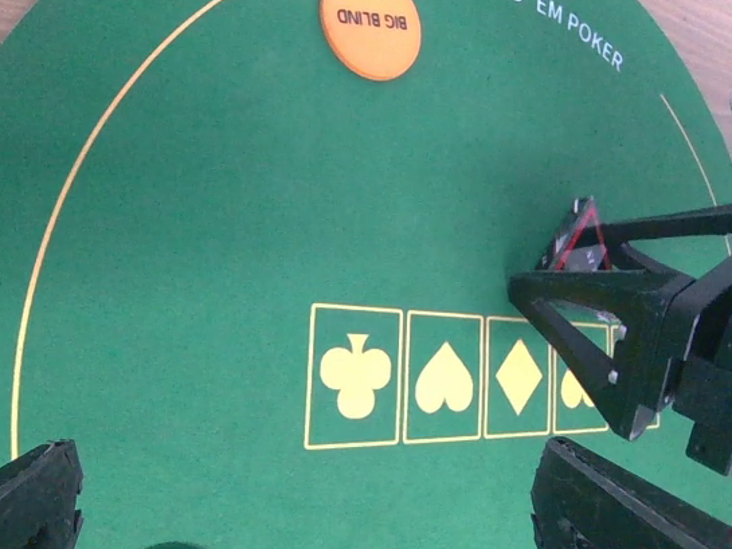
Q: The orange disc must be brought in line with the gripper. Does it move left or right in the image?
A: Left
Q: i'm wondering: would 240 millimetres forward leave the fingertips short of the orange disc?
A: No
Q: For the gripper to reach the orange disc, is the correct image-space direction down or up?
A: Up
